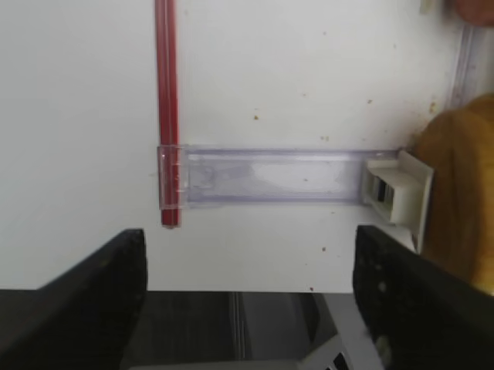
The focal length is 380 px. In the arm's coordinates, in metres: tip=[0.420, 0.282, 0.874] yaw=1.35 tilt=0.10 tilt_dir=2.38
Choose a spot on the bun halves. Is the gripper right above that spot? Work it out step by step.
Bun halves: pixel (463, 209)
Going straight down, the gripper lands at: (238, 161)
Gap right in the picture ≈ 0.090 m
Gap up in the picture ≈ 0.001 m
Picture right, in the arm's axes = (cos(yaw), sin(yaw)) = (cos(1.35), sin(1.35)) = (0.219, 0.976)
Picture up, in the arm's axes = (-sin(yaw), cos(yaw)) = (-0.976, 0.219)
Move = gap right · picture right + gap up · picture up = 0.090 · (0.219, 0.976) + 0.001 · (-0.976, 0.219) = (0.019, 0.088) m
New position = tip + move = (0.420, 0.282) + (0.019, 0.088) = (0.439, 0.370) m
Distance to move = √(0.019² + 0.088²) = 0.090 m
Lined up (within 0.02 m)? 0.090 ≥ 0.02, so no
